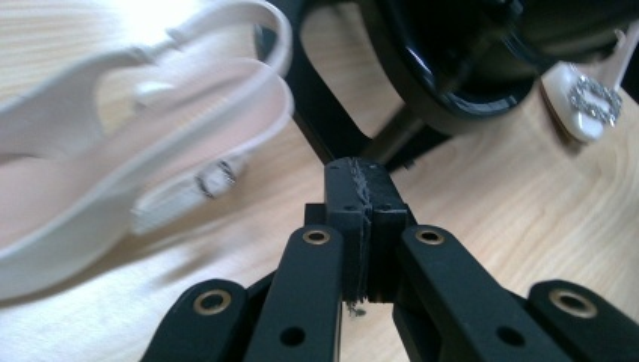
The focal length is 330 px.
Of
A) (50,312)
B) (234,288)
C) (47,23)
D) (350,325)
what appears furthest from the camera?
(47,23)

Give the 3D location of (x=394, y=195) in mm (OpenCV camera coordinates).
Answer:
(21, 4, 90)

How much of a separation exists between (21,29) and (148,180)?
170 mm

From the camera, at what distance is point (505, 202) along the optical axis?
0.959ft

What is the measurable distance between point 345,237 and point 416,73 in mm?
98

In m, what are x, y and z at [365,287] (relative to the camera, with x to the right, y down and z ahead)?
(0.013, 0.029, 0.088)

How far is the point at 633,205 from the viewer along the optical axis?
35.9 cm

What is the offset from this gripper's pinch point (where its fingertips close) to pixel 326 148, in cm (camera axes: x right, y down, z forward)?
(-0.5, -3.0, 12.6)

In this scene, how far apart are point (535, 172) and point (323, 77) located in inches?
9.19

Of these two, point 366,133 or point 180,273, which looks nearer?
point 180,273

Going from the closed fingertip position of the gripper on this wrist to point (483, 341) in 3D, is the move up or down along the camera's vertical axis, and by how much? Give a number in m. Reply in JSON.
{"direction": "down", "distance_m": 0.017}

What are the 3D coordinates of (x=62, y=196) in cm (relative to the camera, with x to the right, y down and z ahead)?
(-13.1, 0.9, 16.6)

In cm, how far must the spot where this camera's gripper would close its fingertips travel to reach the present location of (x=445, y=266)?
5.0

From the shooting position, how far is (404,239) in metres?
0.075

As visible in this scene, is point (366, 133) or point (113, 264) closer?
point (113, 264)

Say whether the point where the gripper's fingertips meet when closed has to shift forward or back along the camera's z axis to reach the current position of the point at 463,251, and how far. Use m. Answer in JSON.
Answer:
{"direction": "back", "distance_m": 0.042}

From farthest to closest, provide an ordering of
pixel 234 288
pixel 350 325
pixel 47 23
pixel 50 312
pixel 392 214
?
pixel 47 23, pixel 350 325, pixel 50 312, pixel 392 214, pixel 234 288

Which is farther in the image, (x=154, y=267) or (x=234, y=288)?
(x=154, y=267)

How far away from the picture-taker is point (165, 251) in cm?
18.3

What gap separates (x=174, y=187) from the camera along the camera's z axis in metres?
0.147

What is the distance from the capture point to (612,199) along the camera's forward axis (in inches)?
13.80

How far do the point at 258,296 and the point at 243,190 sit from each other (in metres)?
0.152

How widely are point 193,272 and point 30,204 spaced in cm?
8.7

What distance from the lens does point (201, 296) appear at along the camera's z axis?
60mm

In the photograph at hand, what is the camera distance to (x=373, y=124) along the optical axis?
279mm

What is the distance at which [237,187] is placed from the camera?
21.4cm

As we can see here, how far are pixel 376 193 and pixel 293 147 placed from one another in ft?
0.515
